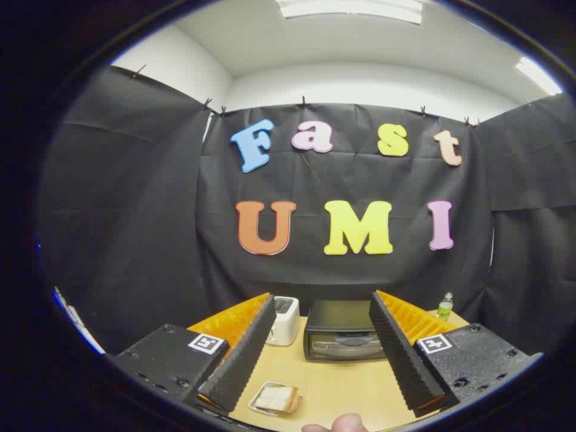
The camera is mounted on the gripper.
Which is nearer to us in this shot, the small bottle at pixel [445, 306] or pixel [309, 87]?
the small bottle at pixel [445, 306]
What's the distance to the closed toaster oven at pixel [339, 337] from the camera position, in centimetres?
41 centimetres
How far does the camera sit from the white toaster at pixel [284, 320], in centimetres?
56 centimetres
What's the z-distance of pixel [190, 314] from the camera, in centimetres?
80 centimetres
Report the point-to-point distance between pixel [309, 87] and the small bottle at pixel [445, 306]. Answer in centimetres.
171 centimetres
i need the depth for pixel [249, 146]
Answer in centimetres.
105 centimetres
In this picture, how far from the camera is pixel [410, 209], in centimetres?
88 centimetres
Has pixel [282, 211] got more than 180 centimetres of space between it and the camera?
no
